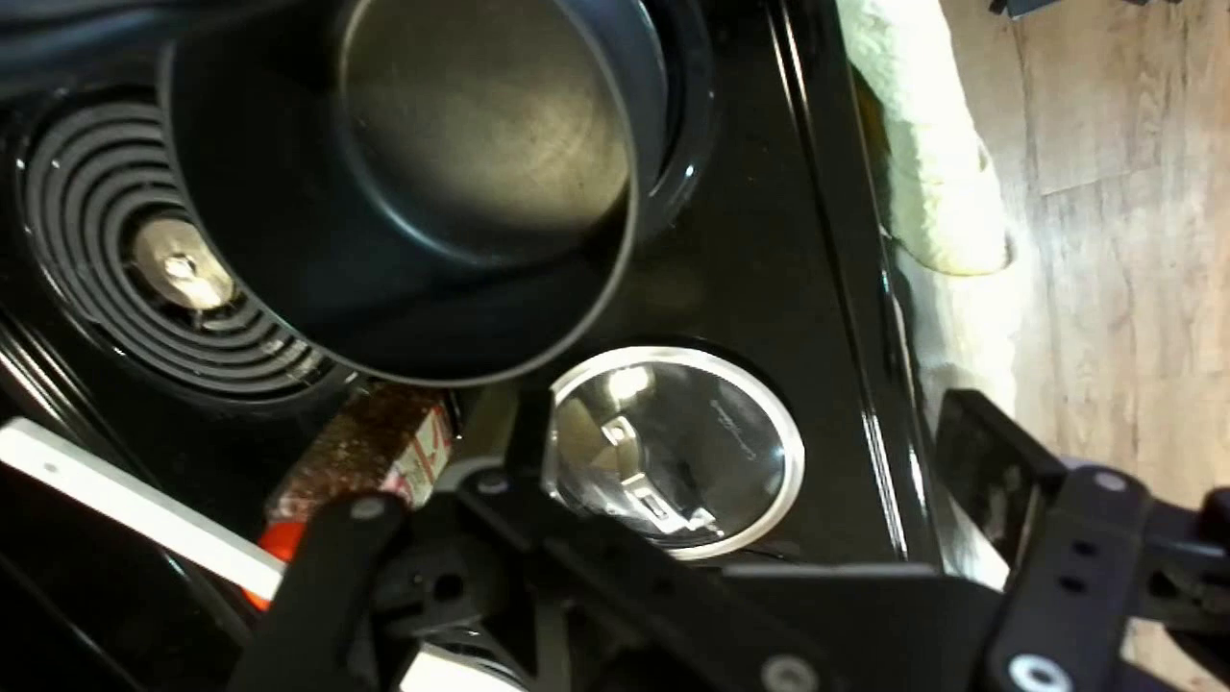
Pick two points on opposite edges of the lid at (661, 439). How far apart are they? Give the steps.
Physical size: about 17.4 cm
Edges: (553, 388), (794, 503)
Size in the image = sqrt((794 - 553)^2 + (503 - 388)^2) = 267 px
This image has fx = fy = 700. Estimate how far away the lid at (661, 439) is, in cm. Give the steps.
Distance from the camera = focal length * physical size / size in the image = 700 * 17.4 / 267 = 45.6 cm
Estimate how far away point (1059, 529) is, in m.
0.096
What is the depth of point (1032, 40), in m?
1.113
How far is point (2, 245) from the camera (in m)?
0.444
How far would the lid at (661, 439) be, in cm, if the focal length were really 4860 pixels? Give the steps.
Distance from the camera = focal length * physical size / size in the image = 4860 * 17.4 / 267 = 316.7 cm
